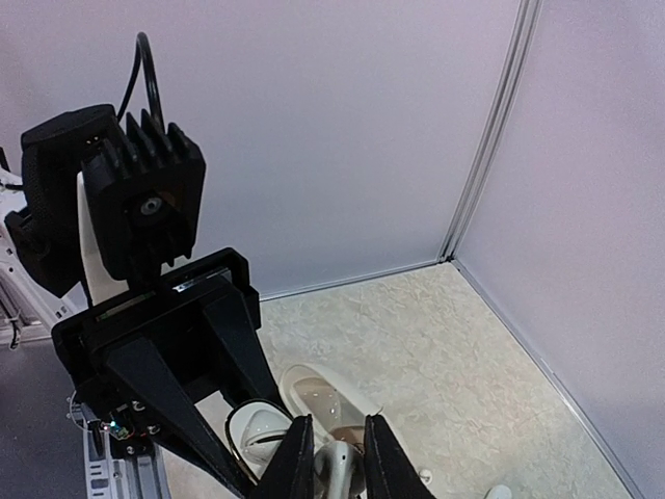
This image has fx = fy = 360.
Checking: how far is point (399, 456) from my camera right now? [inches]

2.7in.

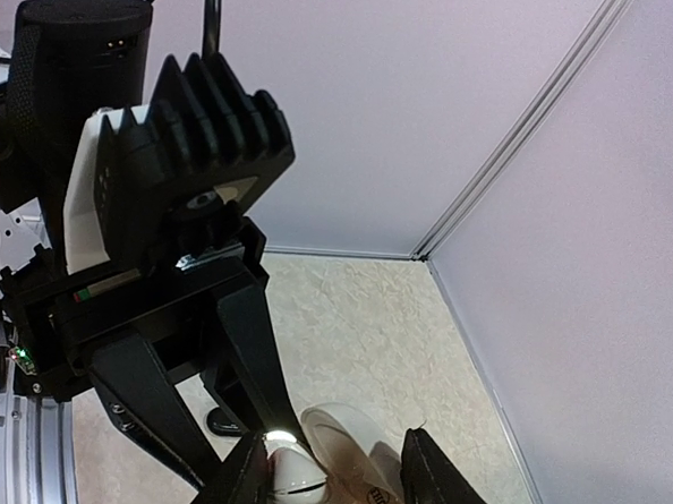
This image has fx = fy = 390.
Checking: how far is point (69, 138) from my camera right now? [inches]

5.0in.

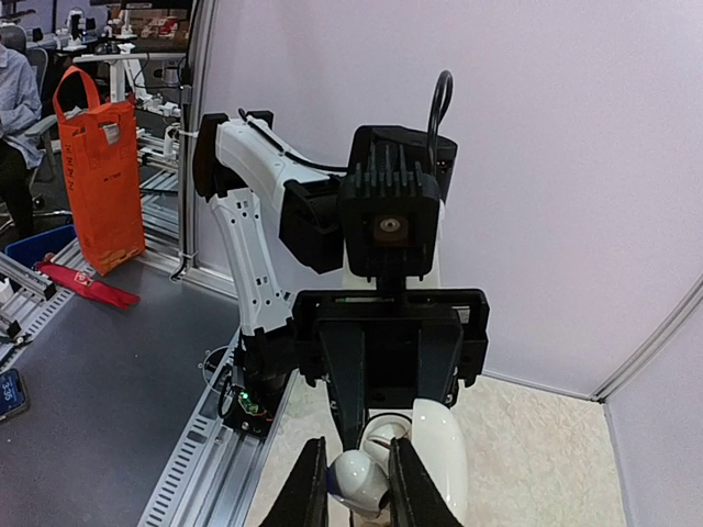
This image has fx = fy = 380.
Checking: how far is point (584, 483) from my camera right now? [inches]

21.4in.

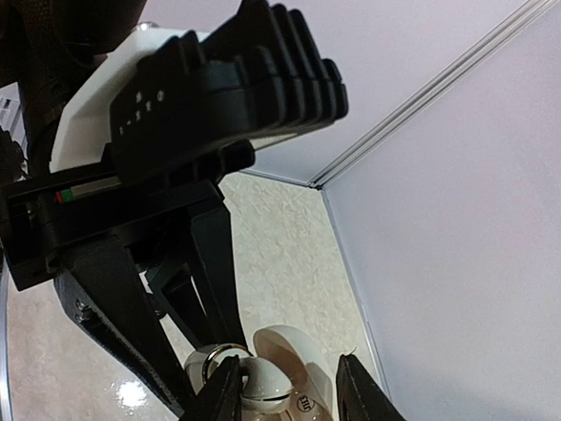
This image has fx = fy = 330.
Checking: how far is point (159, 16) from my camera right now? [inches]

16.2in.

